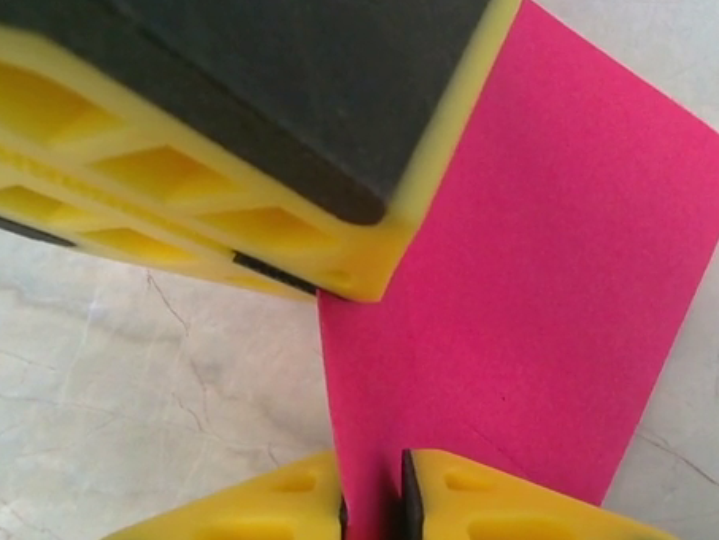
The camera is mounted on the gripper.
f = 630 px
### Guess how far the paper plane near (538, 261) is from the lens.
5.4 inches

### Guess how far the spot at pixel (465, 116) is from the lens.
2.1 inches

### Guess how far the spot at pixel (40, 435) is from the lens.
4.8 inches

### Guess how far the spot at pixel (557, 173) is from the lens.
5.9 inches

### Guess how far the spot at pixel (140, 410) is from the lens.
4.9 inches

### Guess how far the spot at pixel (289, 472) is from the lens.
3.3 inches

